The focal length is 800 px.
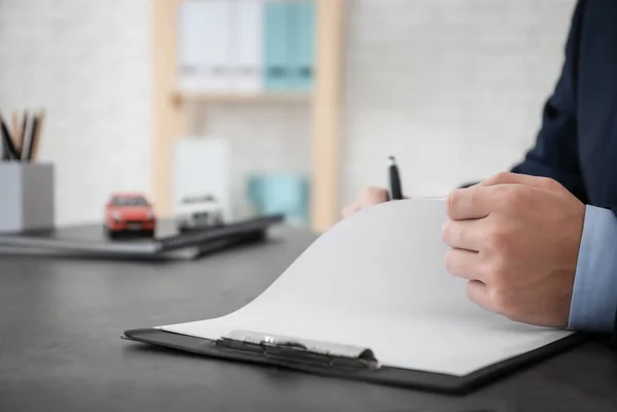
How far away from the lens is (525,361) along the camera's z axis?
0.53m

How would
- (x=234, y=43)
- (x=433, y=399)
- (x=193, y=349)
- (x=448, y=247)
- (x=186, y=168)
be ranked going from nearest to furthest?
1. (x=433, y=399)
2. (x=193, y=349)
3. (x=448, y=247)
4. (x=186, y=168)
5. (x=234, y=43)

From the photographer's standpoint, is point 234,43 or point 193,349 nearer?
point 193,349

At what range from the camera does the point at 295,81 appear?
3.04 meters

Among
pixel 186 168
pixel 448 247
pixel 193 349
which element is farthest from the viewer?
pixel 186 168

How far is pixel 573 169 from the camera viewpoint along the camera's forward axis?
1201mm

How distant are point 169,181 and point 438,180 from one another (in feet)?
3.50

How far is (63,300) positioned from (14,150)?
0.63m

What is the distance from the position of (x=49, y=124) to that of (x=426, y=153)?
5.70 feet

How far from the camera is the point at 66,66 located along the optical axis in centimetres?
364

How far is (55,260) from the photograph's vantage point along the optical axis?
109 centimetres

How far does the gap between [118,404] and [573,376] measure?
286 mm

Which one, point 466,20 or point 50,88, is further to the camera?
point 50,88

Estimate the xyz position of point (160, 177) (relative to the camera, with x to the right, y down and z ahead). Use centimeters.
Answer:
(-59, -11, 318)

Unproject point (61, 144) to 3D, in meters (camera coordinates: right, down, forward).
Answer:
(-1.13, -0.28, 3.64)

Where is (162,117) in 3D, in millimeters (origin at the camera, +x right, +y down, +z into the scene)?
(-583, -352, 3186)

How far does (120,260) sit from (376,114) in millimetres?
2163

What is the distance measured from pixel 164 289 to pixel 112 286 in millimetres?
62

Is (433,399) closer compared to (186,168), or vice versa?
(433,399)

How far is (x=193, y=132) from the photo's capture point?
3305mm

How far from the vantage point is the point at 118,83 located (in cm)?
355

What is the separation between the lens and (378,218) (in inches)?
28.8

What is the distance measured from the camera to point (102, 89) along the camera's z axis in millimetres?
3600
